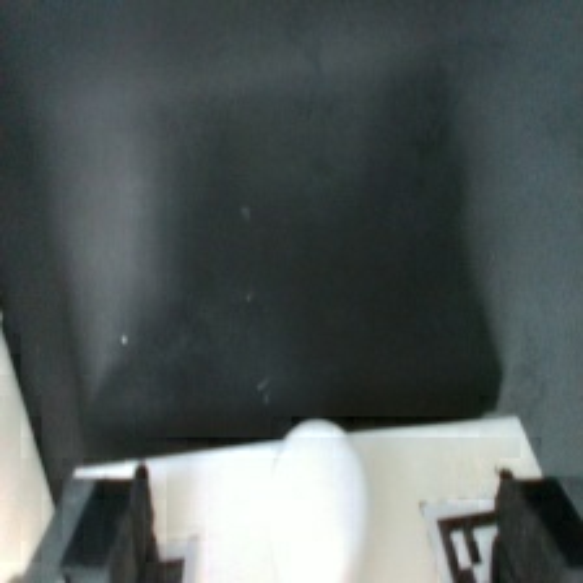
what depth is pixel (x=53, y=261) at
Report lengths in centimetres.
8.6 cm
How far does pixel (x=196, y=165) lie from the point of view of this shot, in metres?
0.083 m
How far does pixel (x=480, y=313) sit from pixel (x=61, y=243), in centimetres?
9.6 cm
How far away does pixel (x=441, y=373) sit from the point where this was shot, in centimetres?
10.7 cm
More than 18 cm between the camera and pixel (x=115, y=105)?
Nope
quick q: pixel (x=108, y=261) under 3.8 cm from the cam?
Nope
